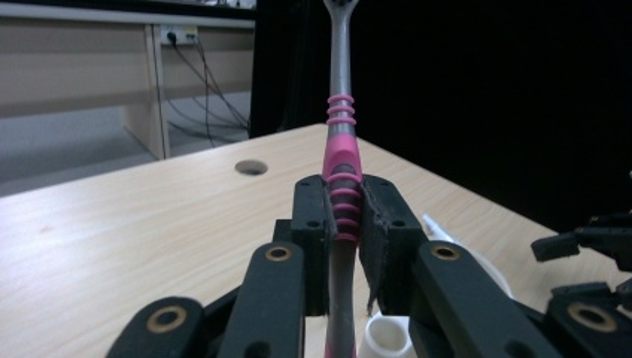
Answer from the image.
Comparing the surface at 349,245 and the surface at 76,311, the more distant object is the surface at 76,311.
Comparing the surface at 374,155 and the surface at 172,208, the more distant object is the surface at 374,155.
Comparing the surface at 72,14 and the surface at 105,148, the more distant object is the surface at 105,148.
